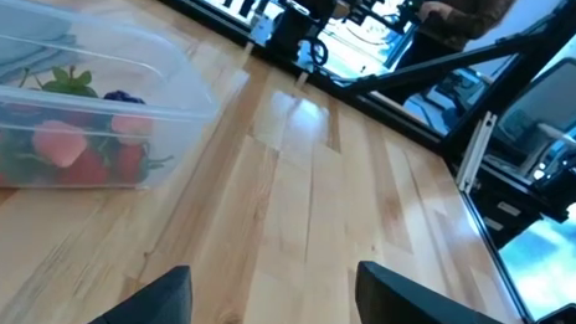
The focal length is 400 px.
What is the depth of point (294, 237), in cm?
36.8
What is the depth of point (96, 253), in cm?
26.1
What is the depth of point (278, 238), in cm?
35.7
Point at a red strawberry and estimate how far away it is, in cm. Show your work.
Position in the image: (88, 171)
Opposite edges: (64, 169), (106, 166)
Span in the image = sqrt((106 - 64)^2 + (169 - 166)^2) = 42 px
Real span: about 2.7 cm
Distance from the camera = focal length * real span / span in the image = 400 * 2.7 / 42 = 25.7 cm
